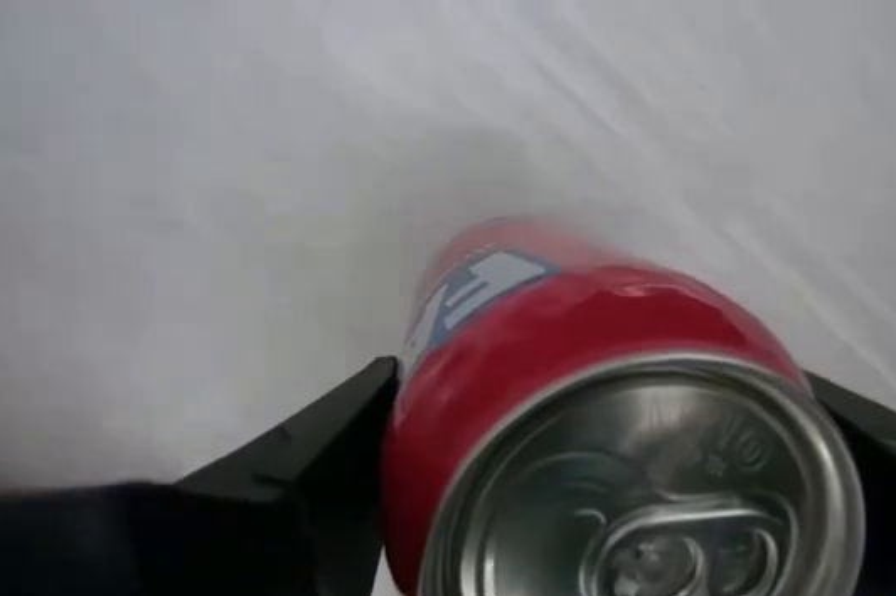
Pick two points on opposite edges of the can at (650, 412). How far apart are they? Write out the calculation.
Real size ≈ 5.8 cm
Endpoints: (393, 412), (822, 412)
Apparent size = 822 − 393 = 429 px
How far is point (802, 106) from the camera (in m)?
0.192
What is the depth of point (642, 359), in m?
0.065
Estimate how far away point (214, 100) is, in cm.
17.3
